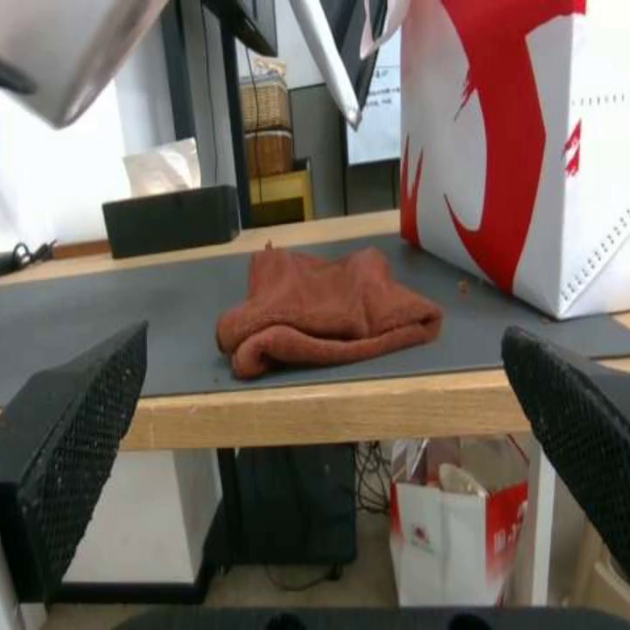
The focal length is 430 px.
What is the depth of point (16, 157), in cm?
96.2
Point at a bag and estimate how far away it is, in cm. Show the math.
Pixel: (459, 501)
Opposite edges: (391, 522), (521, 522)
Apparent size = 521 - 391 = 130 px
Real size: about 25.4 cm
Depth = focal length * real size / apparent size = 430 * 25.4 / 130 = 84.0 cm
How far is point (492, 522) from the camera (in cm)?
79.9
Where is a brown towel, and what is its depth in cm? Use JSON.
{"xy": [313, 311], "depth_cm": 25.7}
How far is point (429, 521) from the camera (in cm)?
86.5
